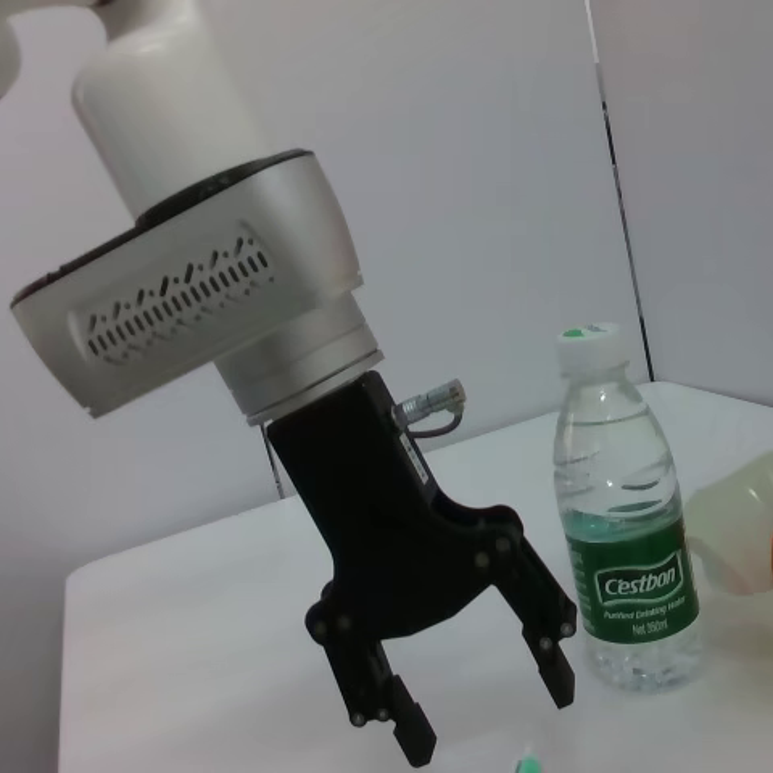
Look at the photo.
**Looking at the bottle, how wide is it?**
58 millimetres

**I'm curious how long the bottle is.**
178 millimetres

